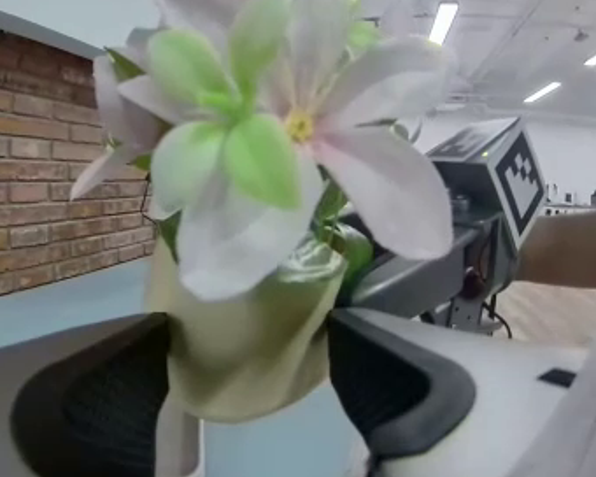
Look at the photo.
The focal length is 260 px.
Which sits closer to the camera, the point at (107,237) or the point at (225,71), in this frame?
The closer one is the point at (225,71).

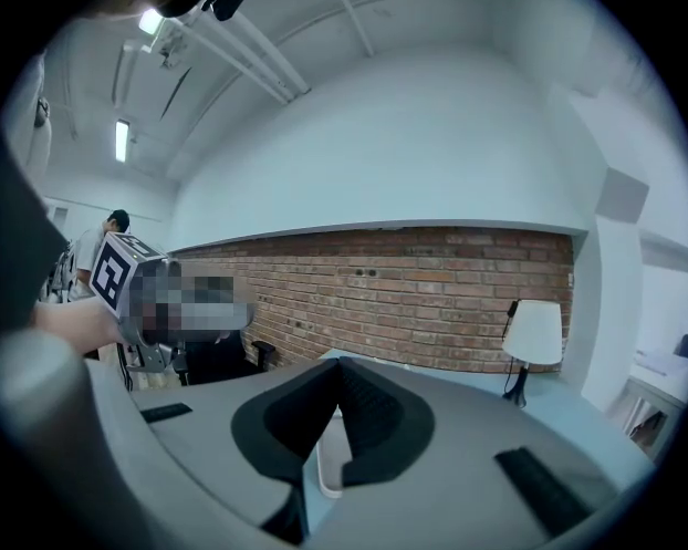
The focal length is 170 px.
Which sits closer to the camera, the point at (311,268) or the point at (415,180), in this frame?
The closer one is the point at (415,180).

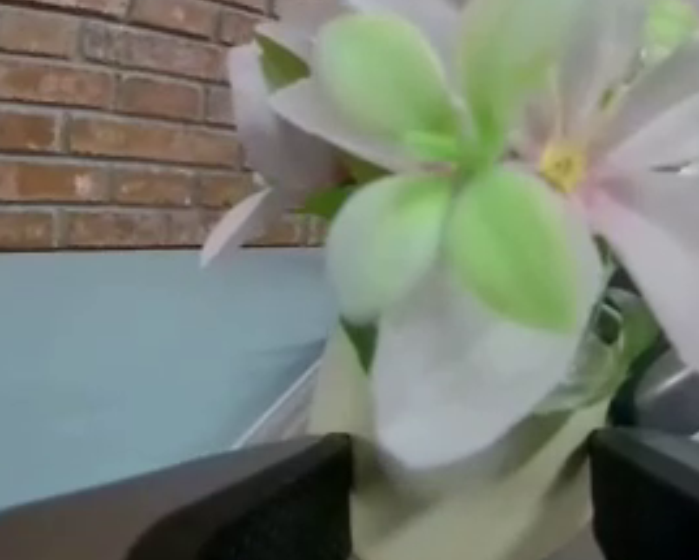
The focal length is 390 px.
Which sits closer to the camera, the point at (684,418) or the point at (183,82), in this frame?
The closer one is the point at (684,418).

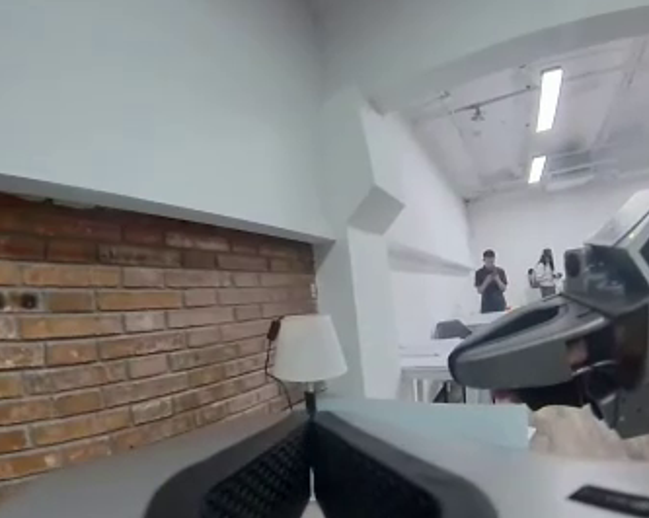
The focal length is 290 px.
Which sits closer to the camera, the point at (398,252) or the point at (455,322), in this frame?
The closer one is the point at (398,252).

